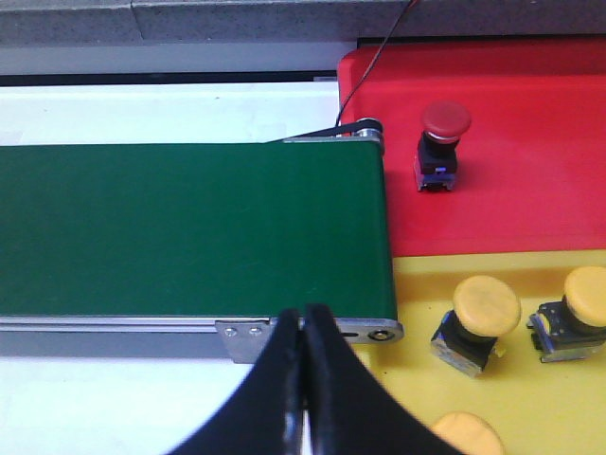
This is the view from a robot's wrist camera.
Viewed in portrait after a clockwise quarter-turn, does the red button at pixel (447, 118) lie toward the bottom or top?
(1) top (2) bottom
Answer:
2
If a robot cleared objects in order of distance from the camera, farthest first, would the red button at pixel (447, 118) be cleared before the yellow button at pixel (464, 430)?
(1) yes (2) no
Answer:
1
